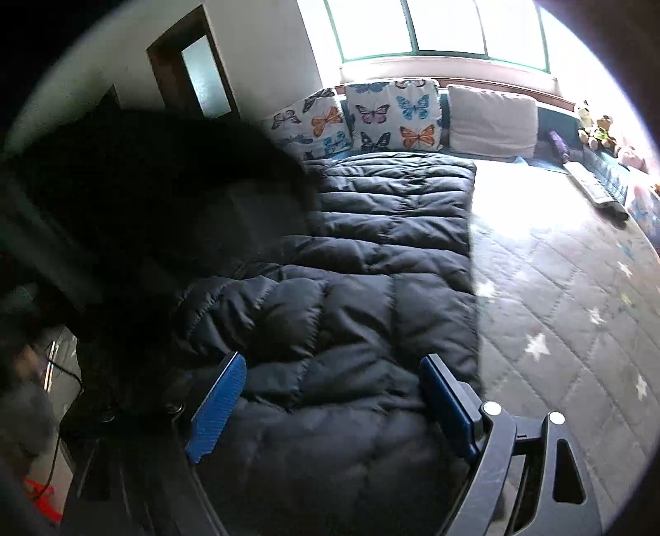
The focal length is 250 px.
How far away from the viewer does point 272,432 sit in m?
0.110

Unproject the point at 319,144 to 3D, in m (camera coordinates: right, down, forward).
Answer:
(-0.082, -0.949, 1.529)

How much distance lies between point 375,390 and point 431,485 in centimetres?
5.8

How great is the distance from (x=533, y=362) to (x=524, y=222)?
20.1 centimetres

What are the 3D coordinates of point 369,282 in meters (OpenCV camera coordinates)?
(0.027, -0.002, 0.184)

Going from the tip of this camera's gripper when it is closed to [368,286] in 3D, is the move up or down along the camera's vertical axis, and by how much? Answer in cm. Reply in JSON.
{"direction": "up", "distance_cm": 3.6}

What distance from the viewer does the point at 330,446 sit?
0.099 meters

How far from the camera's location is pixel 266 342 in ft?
0.514

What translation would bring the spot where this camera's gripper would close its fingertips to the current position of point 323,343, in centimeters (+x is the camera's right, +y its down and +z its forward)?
(-0.6, -0.1, 2.2)

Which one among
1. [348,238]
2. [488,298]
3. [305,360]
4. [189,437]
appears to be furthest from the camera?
[348,238]

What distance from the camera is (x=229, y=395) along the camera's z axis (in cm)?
9.8

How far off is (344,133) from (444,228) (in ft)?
5.234

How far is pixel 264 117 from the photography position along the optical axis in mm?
1699

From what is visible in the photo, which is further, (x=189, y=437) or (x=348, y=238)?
(x=348, y=238)

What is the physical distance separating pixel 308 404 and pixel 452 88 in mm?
1719

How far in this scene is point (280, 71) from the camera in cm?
138.9

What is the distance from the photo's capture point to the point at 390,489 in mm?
78

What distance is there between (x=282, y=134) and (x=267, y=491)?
188.0cm

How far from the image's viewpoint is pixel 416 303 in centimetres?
15.9

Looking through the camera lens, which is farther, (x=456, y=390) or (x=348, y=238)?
(x=348, y=238)

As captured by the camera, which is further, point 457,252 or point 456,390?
point 457,252

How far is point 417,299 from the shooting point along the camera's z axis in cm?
16.2

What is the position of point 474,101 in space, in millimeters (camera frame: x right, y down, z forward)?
(843, -1084, 1028)

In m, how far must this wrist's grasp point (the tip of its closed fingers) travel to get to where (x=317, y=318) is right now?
0.037

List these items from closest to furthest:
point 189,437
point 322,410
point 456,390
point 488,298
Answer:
1. point 189,437
2. point 456,390
3. point 322,410
4. point 488,298

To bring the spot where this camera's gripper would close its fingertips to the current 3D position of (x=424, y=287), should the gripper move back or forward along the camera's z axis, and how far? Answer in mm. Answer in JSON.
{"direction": "forward", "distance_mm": 40}

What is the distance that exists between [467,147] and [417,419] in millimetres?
1610
